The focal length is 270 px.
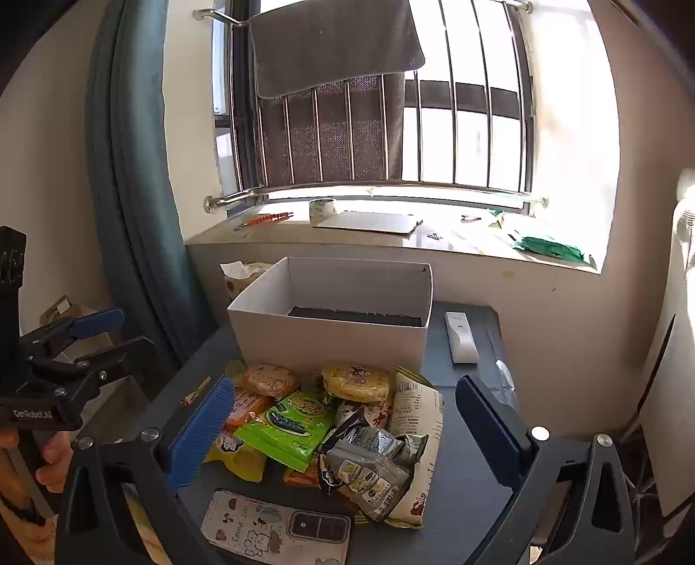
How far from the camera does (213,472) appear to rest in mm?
256

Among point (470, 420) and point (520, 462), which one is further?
point (470, 420)

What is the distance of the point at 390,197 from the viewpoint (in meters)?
1.009

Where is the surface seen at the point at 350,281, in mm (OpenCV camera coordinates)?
(15, -37, 525)

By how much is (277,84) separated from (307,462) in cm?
113.1

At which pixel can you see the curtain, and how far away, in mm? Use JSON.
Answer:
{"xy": [130, 217], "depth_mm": 535}

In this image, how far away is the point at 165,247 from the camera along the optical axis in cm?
61.3

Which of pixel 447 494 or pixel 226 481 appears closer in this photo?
pixel 447 494

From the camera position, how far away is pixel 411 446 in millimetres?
222

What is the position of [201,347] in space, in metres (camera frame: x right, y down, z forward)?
(-0.282, 0.095, 0.479)

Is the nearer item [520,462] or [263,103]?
[520,462]

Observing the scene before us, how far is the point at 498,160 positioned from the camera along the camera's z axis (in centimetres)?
75.4

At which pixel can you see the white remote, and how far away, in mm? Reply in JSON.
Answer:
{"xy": [461, 337], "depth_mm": 431}

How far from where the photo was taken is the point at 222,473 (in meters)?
0.256

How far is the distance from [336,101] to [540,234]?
0.809m

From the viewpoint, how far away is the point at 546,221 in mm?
716

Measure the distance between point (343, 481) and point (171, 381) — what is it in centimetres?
36.6

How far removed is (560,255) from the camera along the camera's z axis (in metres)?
0.490

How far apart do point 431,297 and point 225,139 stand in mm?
1047
